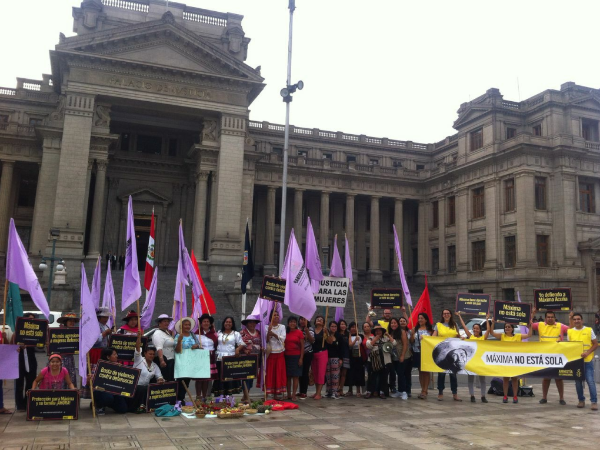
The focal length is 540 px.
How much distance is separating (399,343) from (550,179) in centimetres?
3192

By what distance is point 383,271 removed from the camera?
52.1 meters

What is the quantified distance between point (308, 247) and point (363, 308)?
2365cm

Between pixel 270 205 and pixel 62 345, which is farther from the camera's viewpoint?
pixel 270 205

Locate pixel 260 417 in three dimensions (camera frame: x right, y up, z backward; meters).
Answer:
(-0.78, -3.77, -10.58)

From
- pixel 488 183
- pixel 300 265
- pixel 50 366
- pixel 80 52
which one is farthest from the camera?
pixel 488 183

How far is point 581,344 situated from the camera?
12609 millimetres

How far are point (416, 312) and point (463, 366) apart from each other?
296 centimetres

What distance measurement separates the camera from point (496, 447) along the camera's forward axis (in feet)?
27.8

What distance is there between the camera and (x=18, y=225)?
144 feet

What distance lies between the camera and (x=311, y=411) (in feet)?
37.0

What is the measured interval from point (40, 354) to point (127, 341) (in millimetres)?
13482

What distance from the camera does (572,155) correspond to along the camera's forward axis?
3997 centimetres

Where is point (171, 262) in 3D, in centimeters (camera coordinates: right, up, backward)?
(-1031, -302, -4331)

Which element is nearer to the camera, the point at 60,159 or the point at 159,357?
the point at 159,357

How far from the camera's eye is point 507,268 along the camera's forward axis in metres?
39.9

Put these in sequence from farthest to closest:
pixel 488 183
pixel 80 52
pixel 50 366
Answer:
pixel 488 183
pixel 80 52
pixel 50 366

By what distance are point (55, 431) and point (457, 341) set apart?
8.91 meters

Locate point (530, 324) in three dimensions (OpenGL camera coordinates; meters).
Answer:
(5.85, -2.52, -13.67)

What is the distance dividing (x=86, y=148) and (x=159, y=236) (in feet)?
33.8

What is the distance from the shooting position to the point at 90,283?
32469mm

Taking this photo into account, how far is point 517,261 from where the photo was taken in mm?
38968

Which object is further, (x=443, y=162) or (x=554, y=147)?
(x=443, y=162)
